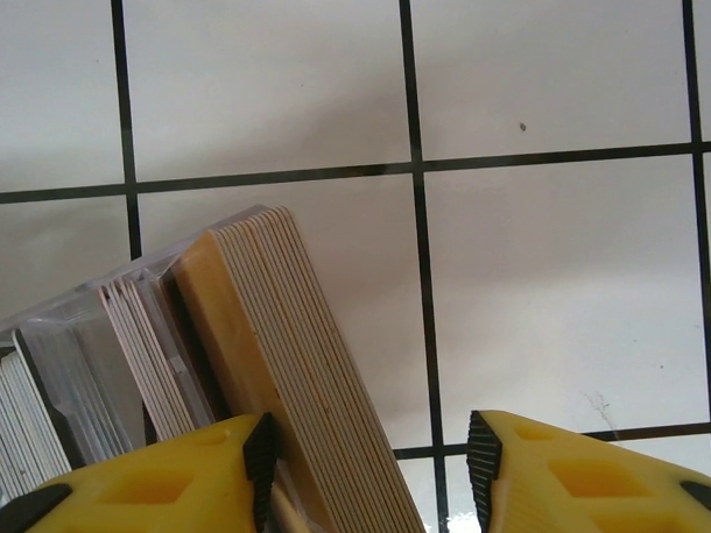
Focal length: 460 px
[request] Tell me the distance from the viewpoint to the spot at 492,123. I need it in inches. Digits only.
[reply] 6.3
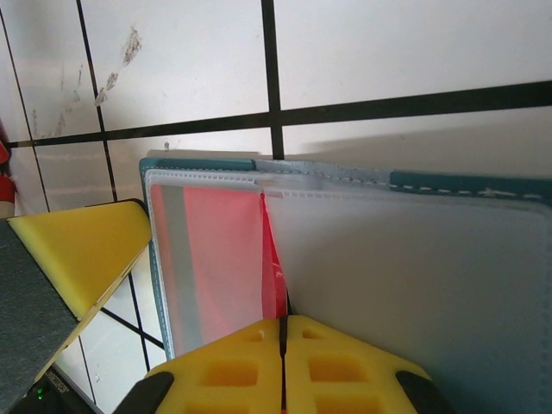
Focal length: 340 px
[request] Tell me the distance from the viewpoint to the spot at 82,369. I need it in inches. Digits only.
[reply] 10.4
